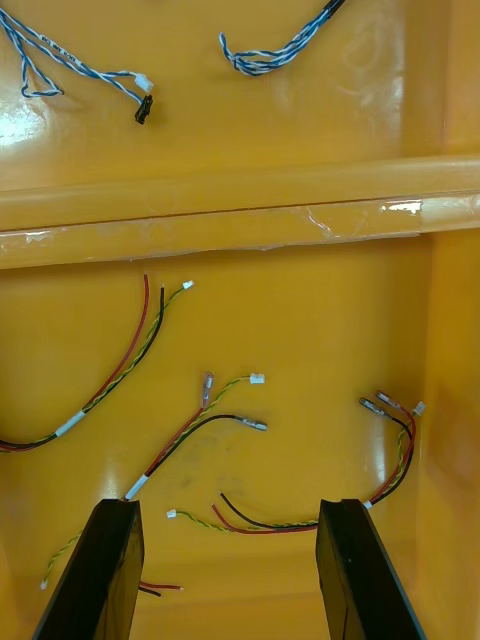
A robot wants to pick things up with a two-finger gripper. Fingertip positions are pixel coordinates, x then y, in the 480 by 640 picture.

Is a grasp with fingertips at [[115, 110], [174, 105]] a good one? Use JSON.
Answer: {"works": true}

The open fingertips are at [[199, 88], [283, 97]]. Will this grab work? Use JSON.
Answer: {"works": false, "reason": "misses"}

